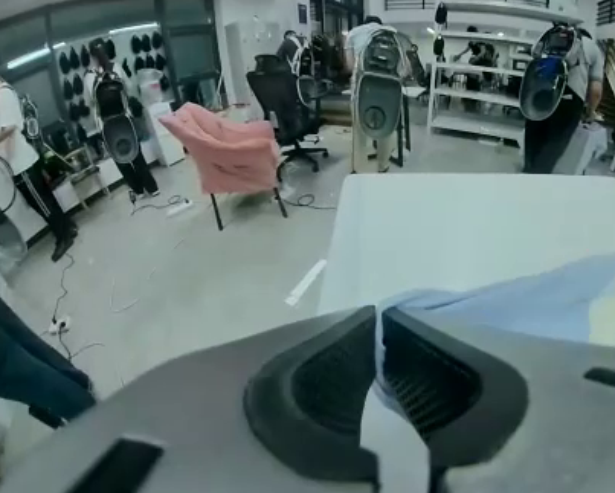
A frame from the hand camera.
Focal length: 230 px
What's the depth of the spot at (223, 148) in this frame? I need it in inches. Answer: 50.7 inches
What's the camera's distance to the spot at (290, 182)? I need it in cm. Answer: 206.3 centimetres
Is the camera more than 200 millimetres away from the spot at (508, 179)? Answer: yep
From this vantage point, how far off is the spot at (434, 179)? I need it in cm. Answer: 40.0 centimetres
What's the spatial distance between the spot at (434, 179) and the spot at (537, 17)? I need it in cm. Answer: 333.6 centimetres
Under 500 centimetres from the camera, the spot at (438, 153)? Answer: yep
